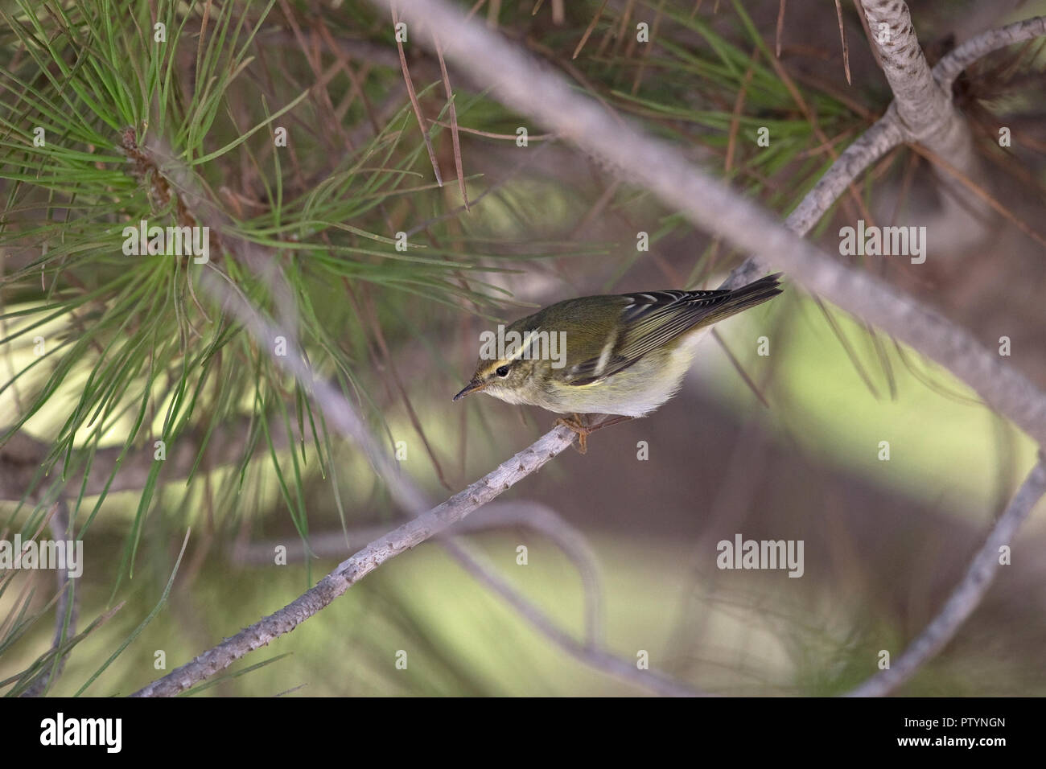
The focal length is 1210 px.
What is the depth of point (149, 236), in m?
0.33
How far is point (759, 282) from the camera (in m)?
0.37
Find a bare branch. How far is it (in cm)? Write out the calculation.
Position in the image: (363, 566)
Opposite edges: (134, 695), (574, 434)
Apparent size = √((574 - 134)² + (695 - 434)²) = 512 px
Physical size ≈ 12.6 cm
Depth = focal length × physical size / apparent size = 1210 × 12.6 / 512 = 29.8 cm
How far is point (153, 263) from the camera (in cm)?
33.7
